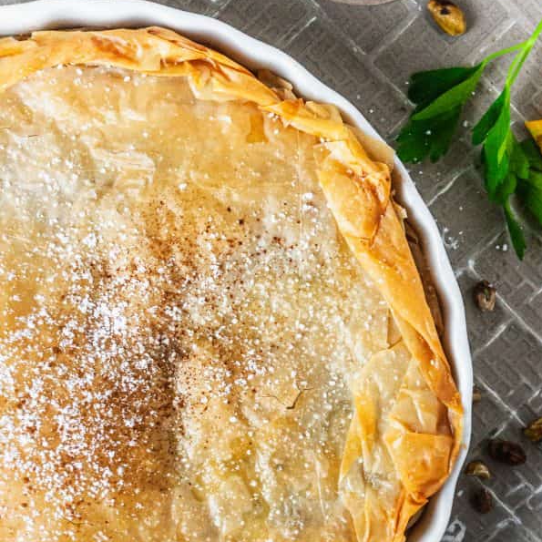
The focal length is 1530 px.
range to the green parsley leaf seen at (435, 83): 53 cm
